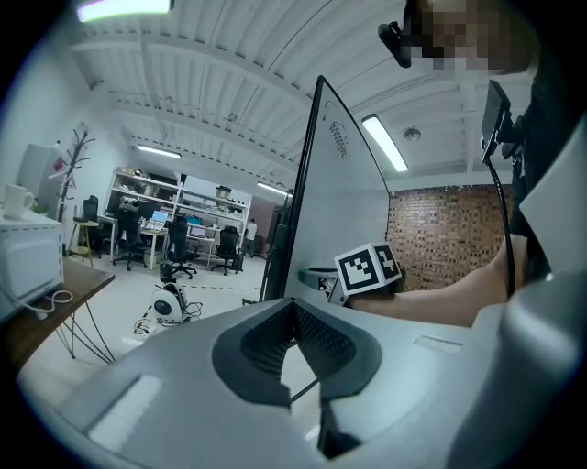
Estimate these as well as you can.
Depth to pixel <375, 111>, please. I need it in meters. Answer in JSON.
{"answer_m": 1.29}
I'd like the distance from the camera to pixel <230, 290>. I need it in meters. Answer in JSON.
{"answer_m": 2.26}
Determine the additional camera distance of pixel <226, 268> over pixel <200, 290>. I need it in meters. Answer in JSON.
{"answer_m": 1.27}
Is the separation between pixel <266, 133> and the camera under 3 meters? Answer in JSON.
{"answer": true}
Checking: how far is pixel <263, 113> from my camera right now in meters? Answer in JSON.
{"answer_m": 1.73}
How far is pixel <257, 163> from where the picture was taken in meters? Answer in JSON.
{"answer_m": 3.38}
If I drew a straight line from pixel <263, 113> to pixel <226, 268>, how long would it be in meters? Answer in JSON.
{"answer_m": 3.36}
